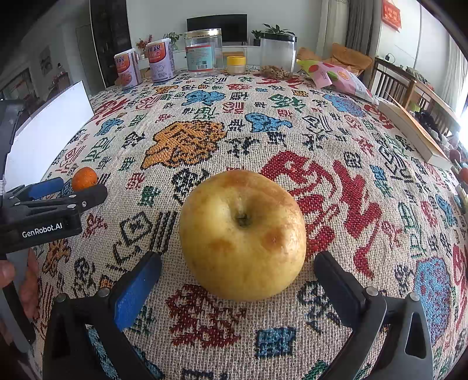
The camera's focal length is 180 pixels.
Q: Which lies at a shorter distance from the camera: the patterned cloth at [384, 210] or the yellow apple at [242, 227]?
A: The yellow apple
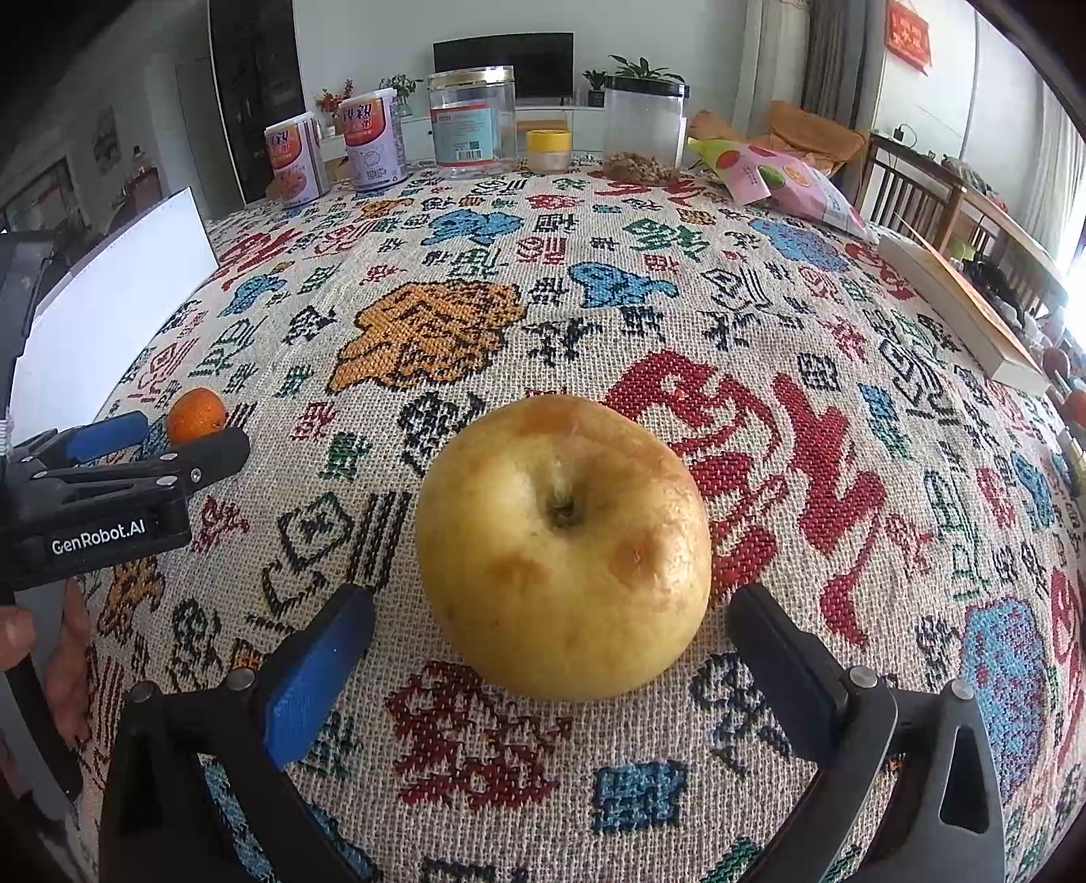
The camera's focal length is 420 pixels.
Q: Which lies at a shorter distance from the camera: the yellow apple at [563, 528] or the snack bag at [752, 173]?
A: The yellow apple
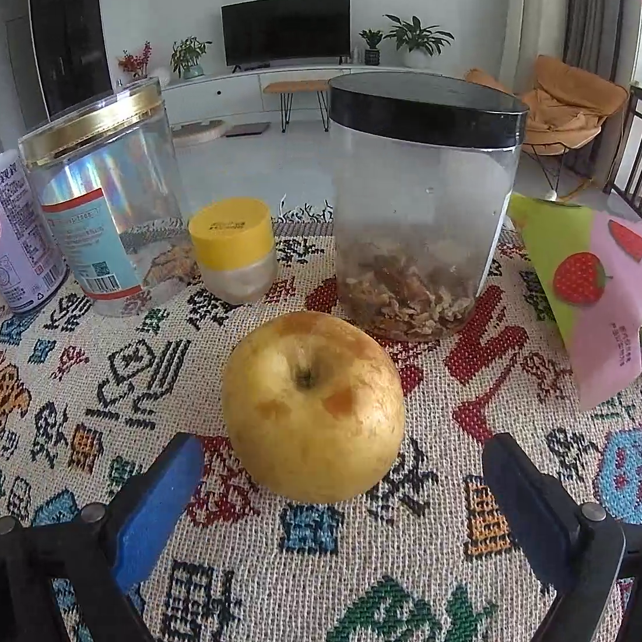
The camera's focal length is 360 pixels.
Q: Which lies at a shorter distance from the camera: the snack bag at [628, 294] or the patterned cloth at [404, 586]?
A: The patterned cloth
